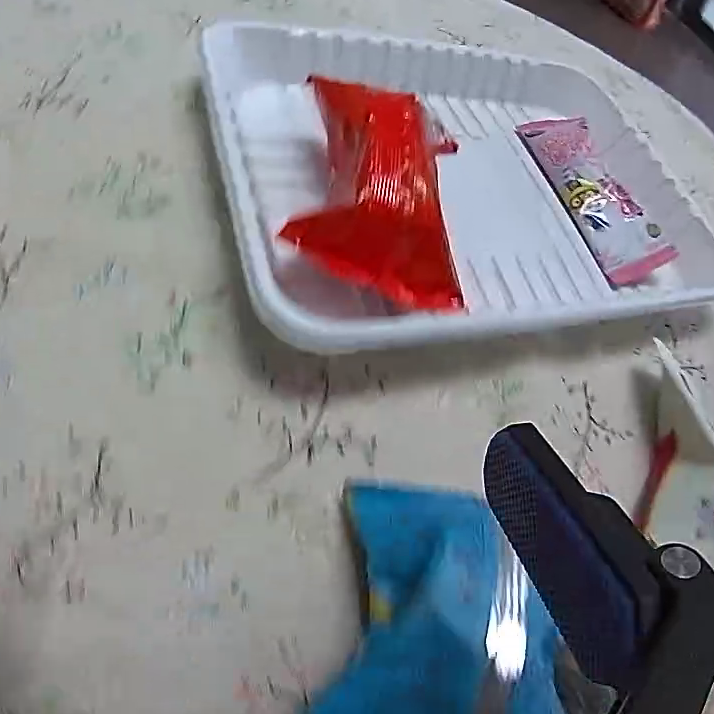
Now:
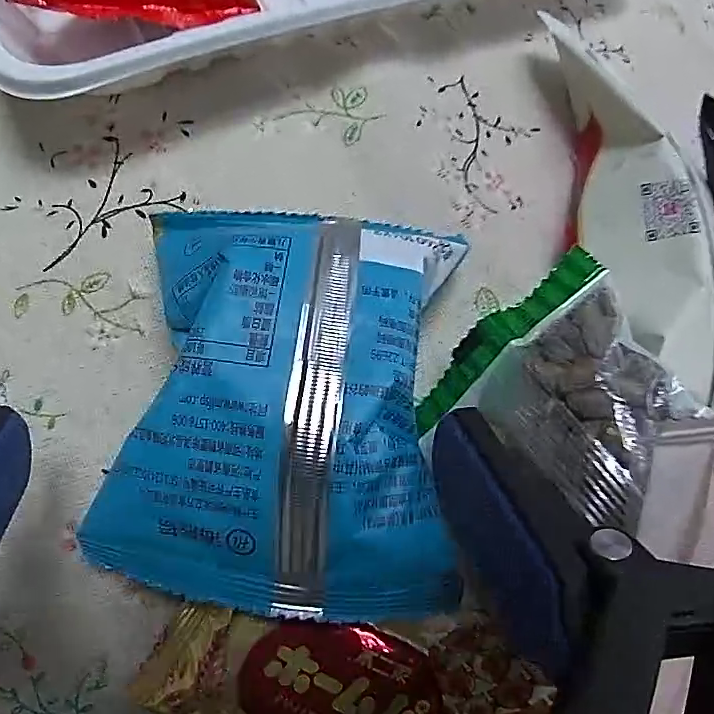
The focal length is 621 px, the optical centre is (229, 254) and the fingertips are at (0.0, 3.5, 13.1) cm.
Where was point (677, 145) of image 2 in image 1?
out of view
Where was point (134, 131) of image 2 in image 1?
[341, 374]
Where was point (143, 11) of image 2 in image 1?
[384, 285]
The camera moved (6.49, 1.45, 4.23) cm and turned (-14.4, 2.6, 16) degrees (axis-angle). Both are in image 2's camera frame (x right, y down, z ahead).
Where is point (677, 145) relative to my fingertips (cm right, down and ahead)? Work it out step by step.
Match in image 1: out of view, so can't triangulate
Depth by eye ≈ 14.2 cm
Right of the camera ≈ 12.9 cm
Down from the camera ≈ -3.1 cm
From the fingertips = (right, down, depth) - fingertips = (12.9, -3.1, 14.2) - (0.0, 3.5, 13.1) = (12.9, -6.6, 1.1) cm
Between the fingers? no
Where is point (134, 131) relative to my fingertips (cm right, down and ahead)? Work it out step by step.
Match in image 1: (341, 374)
Lens distortion: small
With the camera's turn undone = (341, 374) rotated by (14.4, -2.6, -16) degrees = (318, 187)
Disparity in x = 318 - 134 = 184 px
Pixels from centre = 318 - 229 = 89 px
Depth = (focal length · move right - pixels from centre · move ahead) / disparity = (621 · 6.49 - 89 · 4.23) / 184 = (4030.29 - 376.47) / 184 = 3653.82 / 184 = 19.9 cm
Right of the camera = (x - centre x) · depth / focal length = (134 - 229) · 19.9 / 621 = -3.0 cm
Down from the camera = (y - centre y) · depth / focal length = (131 - 254) · 19.9 / 621 = -3.9 cm
From the fingertips = (right, down, depth) - fingertips = (-3.0, -3.9, 19.9) - (0.0, 3.5, 13.1) = (-3.0, -7.4, 6.8) cm
Between the fingers? no
